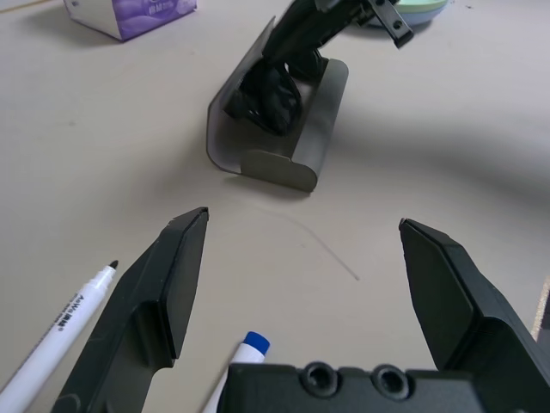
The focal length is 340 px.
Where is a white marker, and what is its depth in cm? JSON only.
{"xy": [21, 389], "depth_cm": 15.4}
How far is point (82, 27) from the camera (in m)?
0.380
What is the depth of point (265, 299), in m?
0.204
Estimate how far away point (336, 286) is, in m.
0.214
